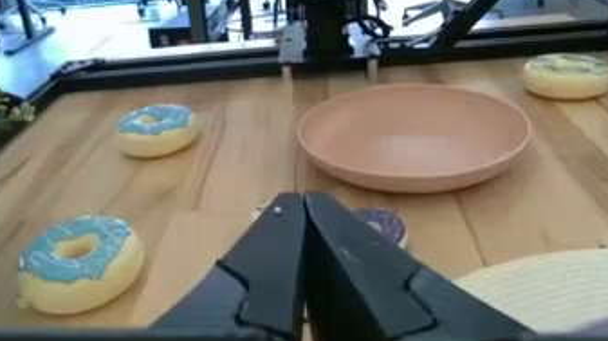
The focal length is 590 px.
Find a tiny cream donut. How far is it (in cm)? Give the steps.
Position in the image: (159, 129)
Endpoints: (119, 135), (196, 126)
Size in pixels = sqrt((196 - 119)**2 + (135 - 126)**2) = 78 px
Physical size ~ 7.4 cm
Depth = focal length * physical size / size in pixels = 590 * 7.4 / 78 = 56.0 cm
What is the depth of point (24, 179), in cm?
54.7
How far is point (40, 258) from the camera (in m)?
0.371
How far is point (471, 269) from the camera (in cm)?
35.8
